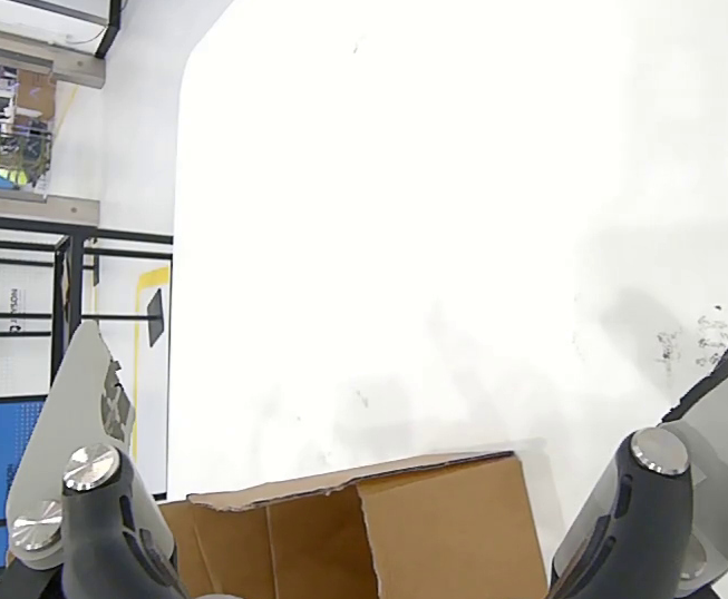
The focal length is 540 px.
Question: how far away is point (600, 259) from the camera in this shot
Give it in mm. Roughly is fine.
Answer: Point (600, 259) has a depth from the camera of 198 millimeters.

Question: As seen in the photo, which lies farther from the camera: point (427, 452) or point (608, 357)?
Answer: Seen from the camera, of point (427, 452) and point (608, 357) the further one is point (427, 452).

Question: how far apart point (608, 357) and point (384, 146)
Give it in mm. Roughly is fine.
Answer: Going straight from point (608, 357) to point (384, 146) covers 183 millimeters.

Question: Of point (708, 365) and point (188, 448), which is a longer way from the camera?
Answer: Seen from the camera, of point (708, 365) and point (188, 448) the further one is point (188, 448).

